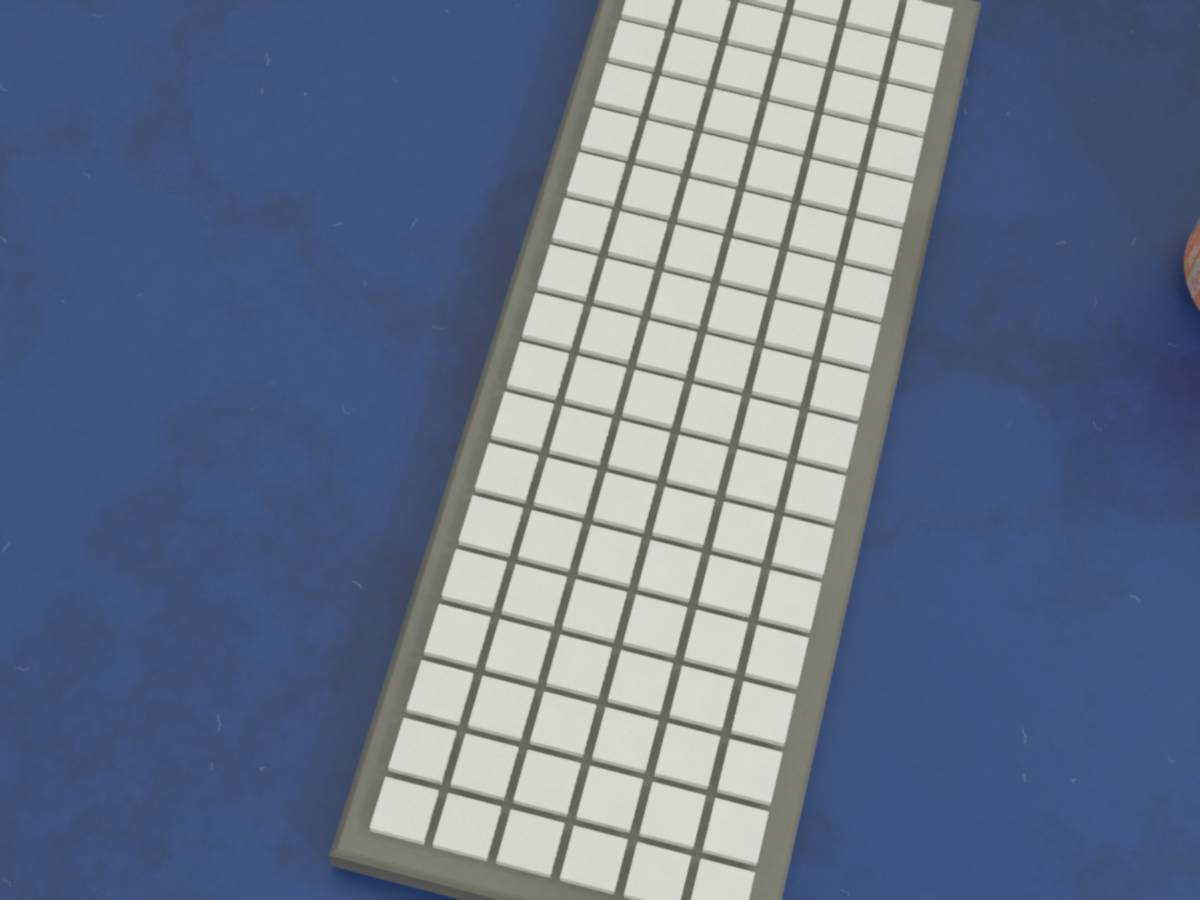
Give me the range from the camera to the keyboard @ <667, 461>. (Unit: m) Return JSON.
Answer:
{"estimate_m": 0.756}
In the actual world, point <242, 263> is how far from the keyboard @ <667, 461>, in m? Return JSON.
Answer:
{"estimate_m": 0.160}
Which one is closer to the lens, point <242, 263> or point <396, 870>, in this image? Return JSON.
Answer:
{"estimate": "point <396, 870>"}
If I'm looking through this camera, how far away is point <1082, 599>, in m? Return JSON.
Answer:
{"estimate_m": 0.757}
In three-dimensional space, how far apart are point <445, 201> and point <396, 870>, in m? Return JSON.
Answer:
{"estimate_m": 0.238}
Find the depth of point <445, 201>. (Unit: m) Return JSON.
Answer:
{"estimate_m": 0.812}
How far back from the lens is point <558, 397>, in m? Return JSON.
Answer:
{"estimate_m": 0.764}
